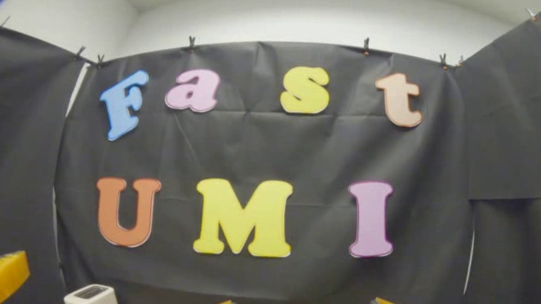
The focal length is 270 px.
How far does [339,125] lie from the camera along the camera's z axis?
94.6cm

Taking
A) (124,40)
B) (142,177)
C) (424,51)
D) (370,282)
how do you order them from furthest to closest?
1. (124,40)
2. (424,51)
3. (142,177)
4. (370,282)

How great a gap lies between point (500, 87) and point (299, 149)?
2.838ft

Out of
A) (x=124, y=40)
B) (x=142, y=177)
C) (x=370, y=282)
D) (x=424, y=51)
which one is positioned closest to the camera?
(x=370, y=282)

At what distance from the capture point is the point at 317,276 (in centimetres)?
75.7

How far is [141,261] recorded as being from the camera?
2.633 ft

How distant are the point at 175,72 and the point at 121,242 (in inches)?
32.42

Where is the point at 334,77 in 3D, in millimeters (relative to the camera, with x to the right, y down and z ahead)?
(251, -365, 1026)

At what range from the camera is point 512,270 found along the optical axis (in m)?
0.473

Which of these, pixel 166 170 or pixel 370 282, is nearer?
pixel 370 282

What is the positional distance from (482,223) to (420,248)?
0.284 meters

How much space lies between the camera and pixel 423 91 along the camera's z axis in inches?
38.82

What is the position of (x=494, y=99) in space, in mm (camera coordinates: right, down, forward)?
(850, -300, 723)

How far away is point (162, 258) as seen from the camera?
80.9 centimetres

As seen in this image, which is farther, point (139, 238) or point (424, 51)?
point (424, 51)

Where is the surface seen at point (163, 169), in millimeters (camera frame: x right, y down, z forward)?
(-402, 60, 919)

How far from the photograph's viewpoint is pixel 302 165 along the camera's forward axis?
904 mm

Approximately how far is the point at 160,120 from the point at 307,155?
0.603 m

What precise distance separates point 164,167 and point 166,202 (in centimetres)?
14.9

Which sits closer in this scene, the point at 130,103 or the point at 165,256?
the point at 165,256

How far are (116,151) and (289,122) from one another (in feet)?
2.345

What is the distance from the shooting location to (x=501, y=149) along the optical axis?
0.659 metres

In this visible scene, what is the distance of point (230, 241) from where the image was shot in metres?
0.826
